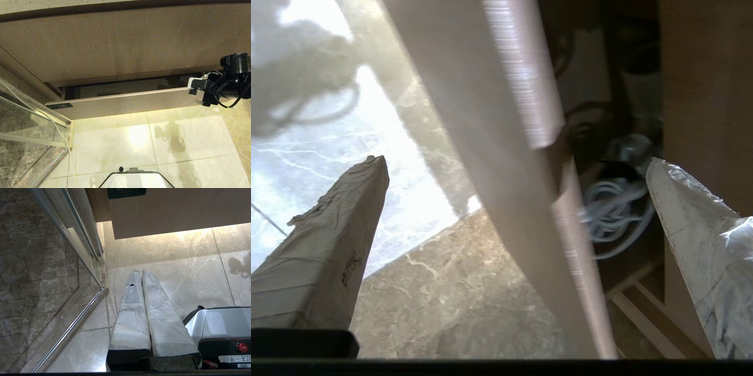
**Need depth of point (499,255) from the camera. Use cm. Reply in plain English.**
Point (499,255) appears at a camera distance of 69.2 centimeters.

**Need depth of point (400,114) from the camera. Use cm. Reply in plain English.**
Point (400,114) appears at a camera distance of 60.3 centimeters.

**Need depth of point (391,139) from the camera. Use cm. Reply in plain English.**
Point (391,139) appears at a camera distance of 61.5 centimeters.

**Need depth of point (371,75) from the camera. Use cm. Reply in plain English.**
Point (371,75) appears at a camera distance of 55.1 centimeters.

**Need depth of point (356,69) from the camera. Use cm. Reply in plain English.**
Point (356,69) appears at a camera distance of 53.7 centimeters.

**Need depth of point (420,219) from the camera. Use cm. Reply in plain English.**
Point (420,219) appears at a camera distance of 72.6 centimeters.

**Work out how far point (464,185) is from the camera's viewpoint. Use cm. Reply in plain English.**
From the viewpoint of this photo, point (464,185) is 74.6 centimeters away.

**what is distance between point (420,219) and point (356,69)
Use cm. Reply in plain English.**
Point (420,219) and point (356,69) are 32.4 centimeters apart.

